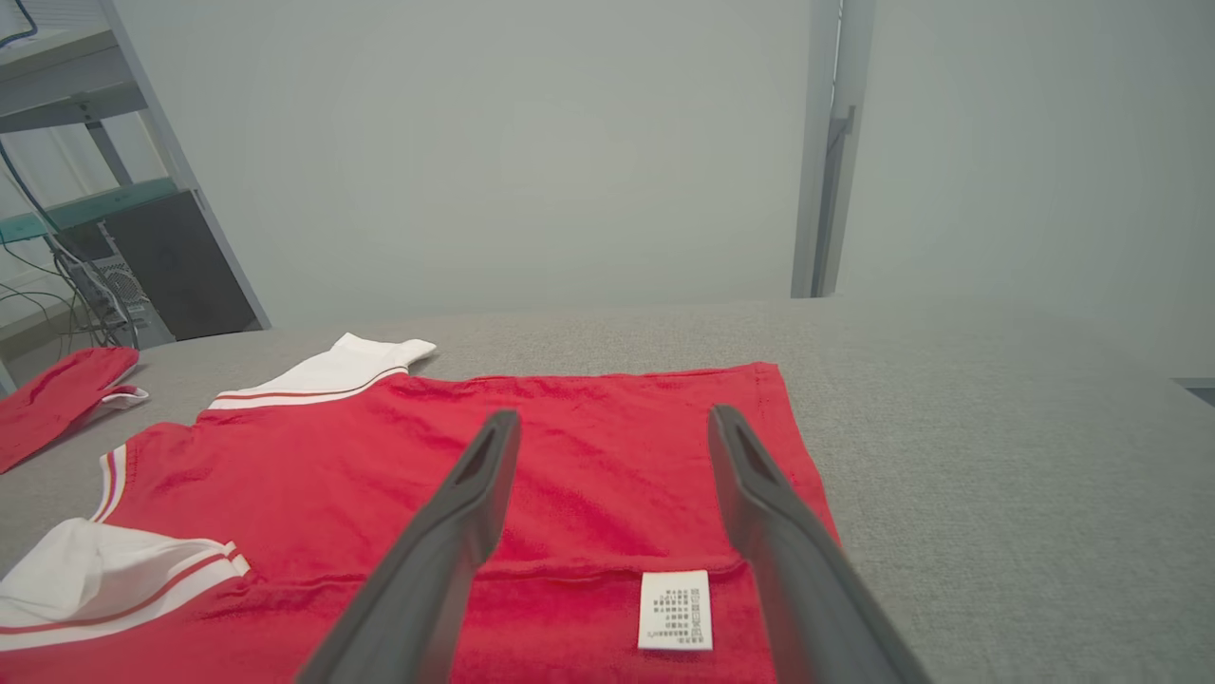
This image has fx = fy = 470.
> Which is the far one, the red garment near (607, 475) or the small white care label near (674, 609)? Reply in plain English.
Of the red garment near (607, 475) and the small white care label near (674, 609), the camera is farther from the red garment.
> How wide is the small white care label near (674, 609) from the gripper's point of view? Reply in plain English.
The true width of the small white care label near (674, 609) is 0.026 m.
